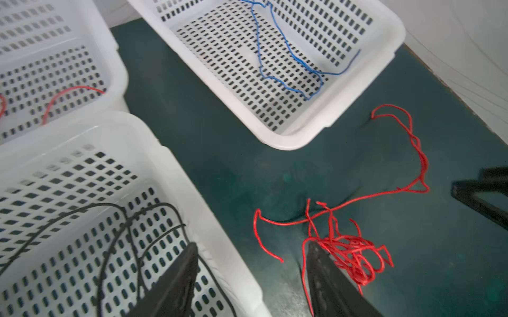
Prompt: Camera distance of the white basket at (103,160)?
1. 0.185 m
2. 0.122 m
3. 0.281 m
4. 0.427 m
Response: 1.

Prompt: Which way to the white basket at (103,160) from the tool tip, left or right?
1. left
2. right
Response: 1.

